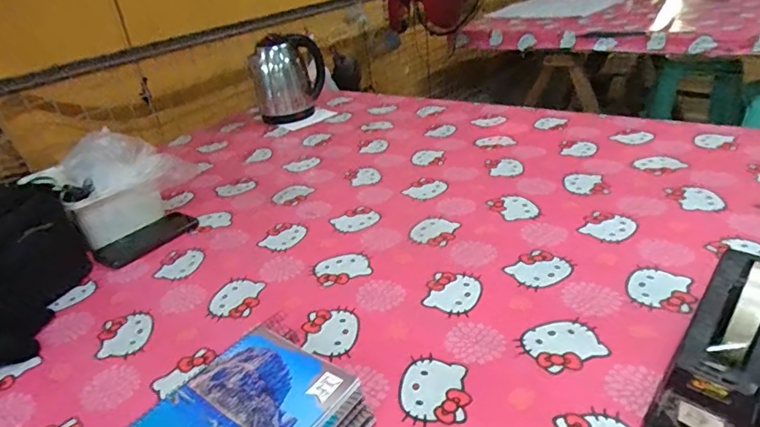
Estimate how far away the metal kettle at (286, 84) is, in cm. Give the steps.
Endpoints: (285, 33), (285, 124)
Real size ~ 25.2 cm
Size in the image = 124 - 33 = 91 px
Focal length ~ 500 px
Depth = focal length * real size / size in the image = 500 * 25.2 / 91 = 138.5 cm
